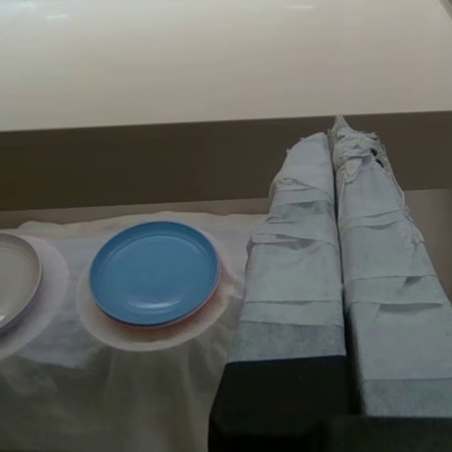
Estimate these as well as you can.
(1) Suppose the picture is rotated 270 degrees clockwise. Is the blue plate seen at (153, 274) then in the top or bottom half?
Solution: bottom
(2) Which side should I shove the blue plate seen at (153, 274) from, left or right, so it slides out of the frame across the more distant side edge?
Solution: left
